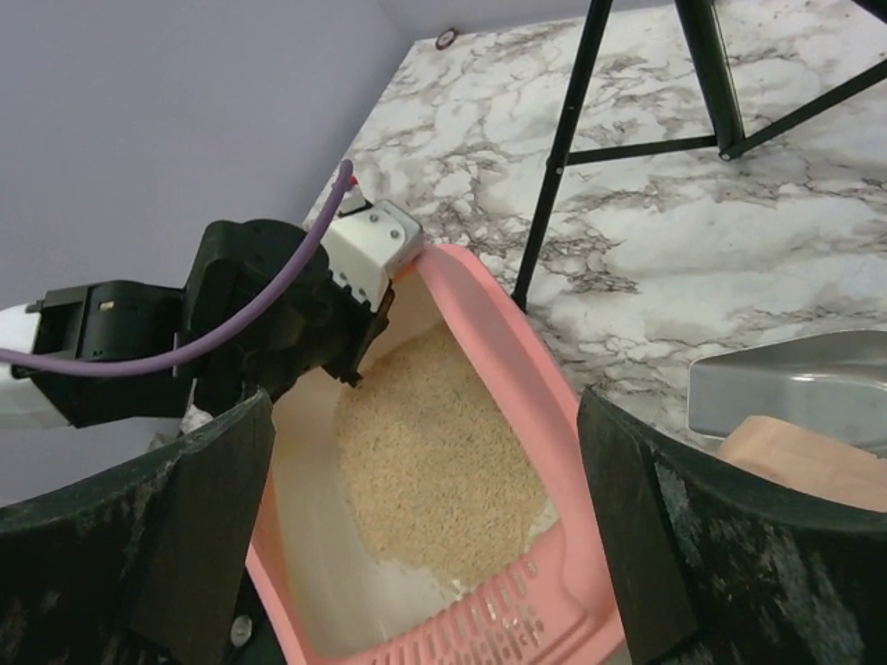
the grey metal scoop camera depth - 0.35 m.
